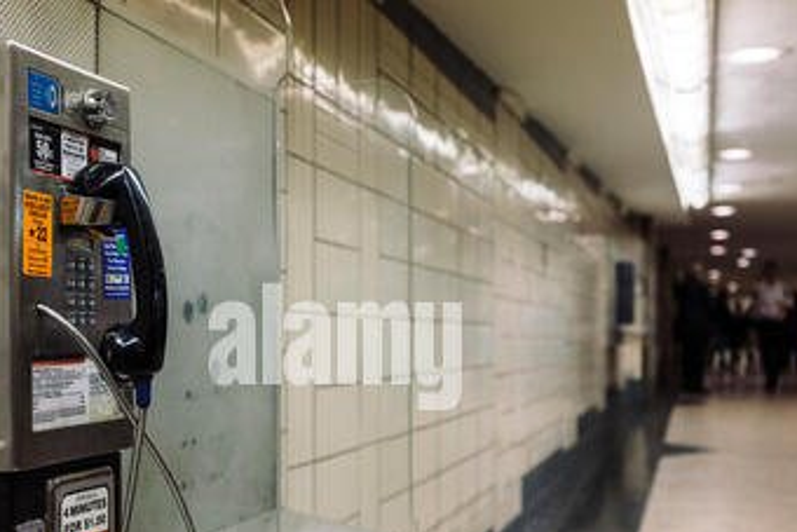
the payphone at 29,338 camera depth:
4 ft
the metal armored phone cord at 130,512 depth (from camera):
4 ft
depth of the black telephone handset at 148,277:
4 ft
